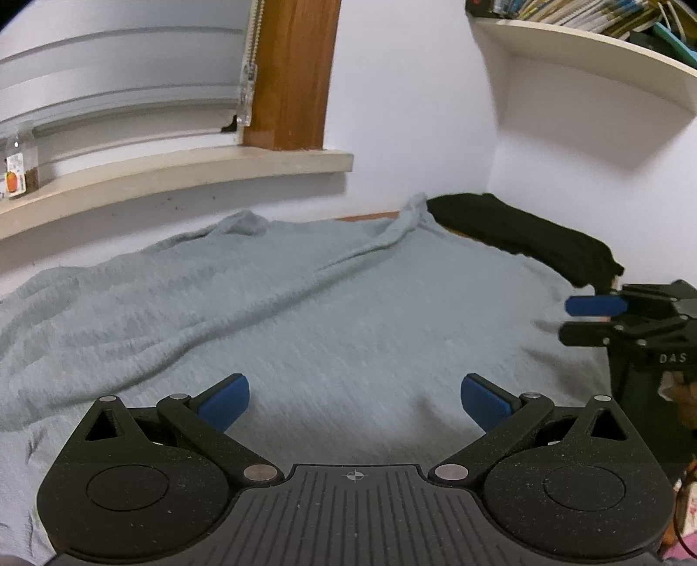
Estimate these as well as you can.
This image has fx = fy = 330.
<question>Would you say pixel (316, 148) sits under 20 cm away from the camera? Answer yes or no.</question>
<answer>No.</answer>
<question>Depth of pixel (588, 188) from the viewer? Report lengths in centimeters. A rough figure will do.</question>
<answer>Approx. 62 cm.</answer>
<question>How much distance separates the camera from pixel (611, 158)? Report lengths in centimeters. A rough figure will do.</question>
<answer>Approx. 55 cm.</answer>
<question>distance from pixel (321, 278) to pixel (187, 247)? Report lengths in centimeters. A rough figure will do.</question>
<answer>Approx. 17 cm.</answer>
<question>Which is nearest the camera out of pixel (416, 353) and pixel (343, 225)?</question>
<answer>Pixel (416, 353).</answer>
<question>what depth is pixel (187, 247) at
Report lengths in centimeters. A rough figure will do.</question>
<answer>Approx. 33 cm.</answer>
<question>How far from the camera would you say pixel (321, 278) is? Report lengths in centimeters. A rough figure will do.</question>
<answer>Approx. 31 cm.</answer>
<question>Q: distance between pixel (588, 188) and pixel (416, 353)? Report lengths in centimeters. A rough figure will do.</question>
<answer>Approx. 71 cm.</answer>
